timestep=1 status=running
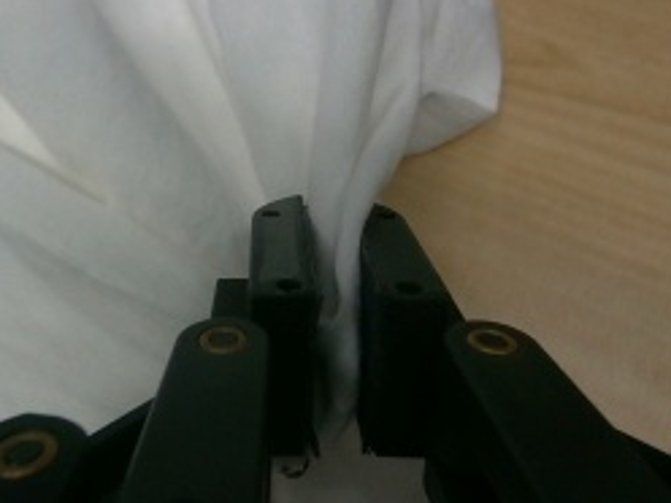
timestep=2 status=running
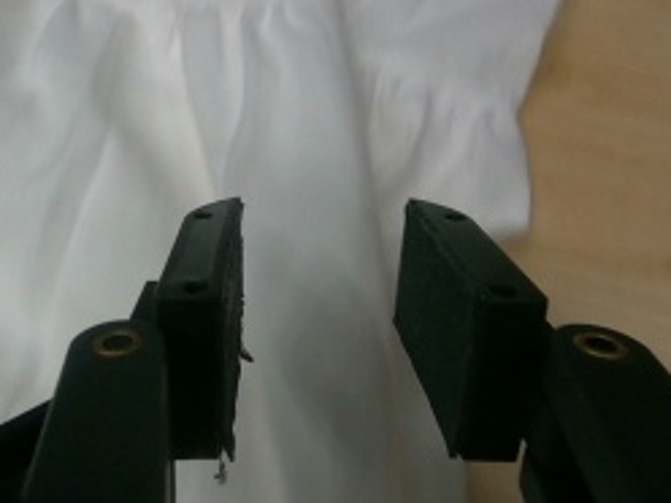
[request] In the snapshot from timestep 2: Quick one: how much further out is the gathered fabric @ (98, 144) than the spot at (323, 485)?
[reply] about 4.7 cm
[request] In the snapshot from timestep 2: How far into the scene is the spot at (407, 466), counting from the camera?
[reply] about 14.3 cm
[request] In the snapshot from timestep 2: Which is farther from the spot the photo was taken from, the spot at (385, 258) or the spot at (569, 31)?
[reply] the spot at (569, 31)
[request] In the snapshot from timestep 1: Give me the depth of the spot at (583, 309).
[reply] about 12.1 cm
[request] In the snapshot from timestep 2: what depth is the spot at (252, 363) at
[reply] about 15.1 cm
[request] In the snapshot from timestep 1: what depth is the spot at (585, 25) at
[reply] about 15.2 cm
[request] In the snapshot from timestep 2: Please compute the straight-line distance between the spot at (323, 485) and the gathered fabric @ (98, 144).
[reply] about 12.6 cm
